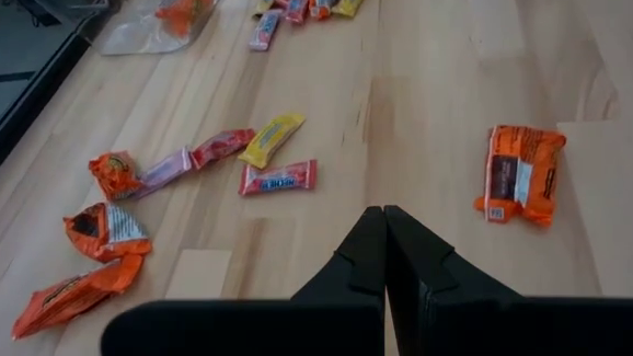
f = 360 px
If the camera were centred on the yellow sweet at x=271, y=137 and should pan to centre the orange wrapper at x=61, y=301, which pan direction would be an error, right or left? right
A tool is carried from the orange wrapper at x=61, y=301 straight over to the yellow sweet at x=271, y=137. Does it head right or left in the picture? right
